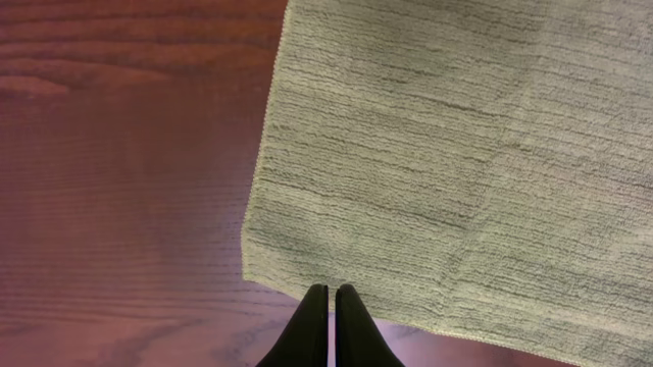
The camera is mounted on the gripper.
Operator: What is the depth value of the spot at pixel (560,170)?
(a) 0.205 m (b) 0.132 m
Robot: a
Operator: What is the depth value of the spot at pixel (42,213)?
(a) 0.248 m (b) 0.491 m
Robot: a
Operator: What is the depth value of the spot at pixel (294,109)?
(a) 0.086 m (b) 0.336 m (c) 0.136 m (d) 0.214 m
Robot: d
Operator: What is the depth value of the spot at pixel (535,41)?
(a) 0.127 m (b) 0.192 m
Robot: b
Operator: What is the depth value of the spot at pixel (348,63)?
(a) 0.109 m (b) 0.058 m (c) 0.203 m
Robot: c
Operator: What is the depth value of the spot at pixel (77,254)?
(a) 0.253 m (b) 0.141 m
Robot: a
